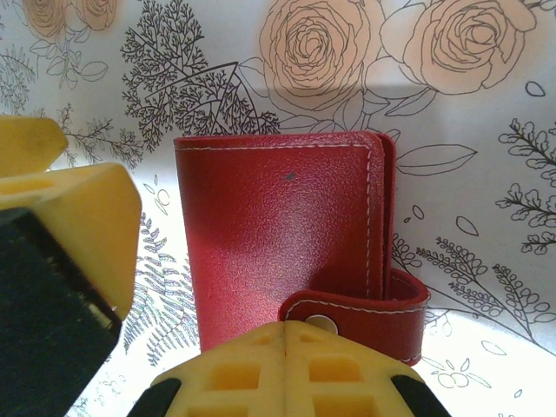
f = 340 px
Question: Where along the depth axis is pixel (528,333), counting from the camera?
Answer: 9.1 cm

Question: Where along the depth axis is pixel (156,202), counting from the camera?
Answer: 15.4 cm

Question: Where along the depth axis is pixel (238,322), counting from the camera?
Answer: 11.9 cm

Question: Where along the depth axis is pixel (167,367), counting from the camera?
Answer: 18.0 cm

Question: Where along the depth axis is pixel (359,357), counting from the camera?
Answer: 7.0 cm

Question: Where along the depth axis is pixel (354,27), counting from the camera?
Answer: 9.6 cm

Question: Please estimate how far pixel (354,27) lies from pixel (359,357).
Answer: 8.7 cm

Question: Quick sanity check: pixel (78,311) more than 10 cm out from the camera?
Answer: no

